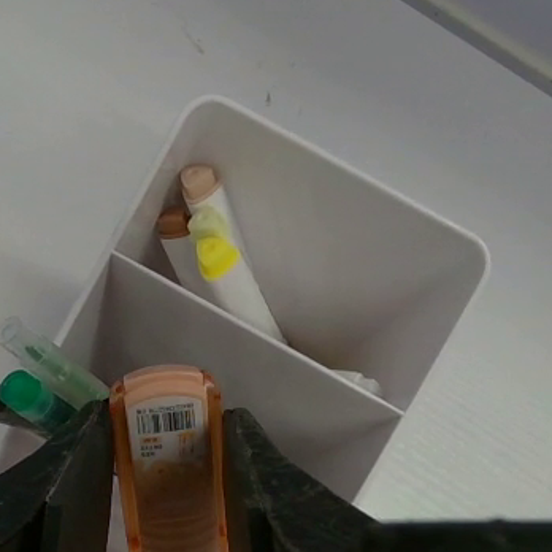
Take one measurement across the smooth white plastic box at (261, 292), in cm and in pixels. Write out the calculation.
Actual size: about 9.5 cm
Opposite edges: (127, 217), (420, 381)
Apparent size = sqrt((420 - 127)^2 + (381 - 217)^2) = 336 px
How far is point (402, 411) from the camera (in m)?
0.167
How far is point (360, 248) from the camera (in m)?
0.191
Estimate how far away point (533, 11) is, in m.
0.412
